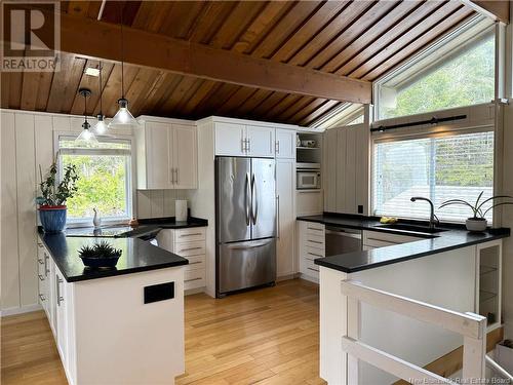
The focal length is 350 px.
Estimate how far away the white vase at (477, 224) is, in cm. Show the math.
Edges: (465, 224), (487, 224)
Real size ≈ 21.1 cm
Size in pixels = 487 − 465 = 22 px
Distance = focal length × real size ÷ size in pixels = 350 × 21.1 ÷ 22 = 335.7 cm
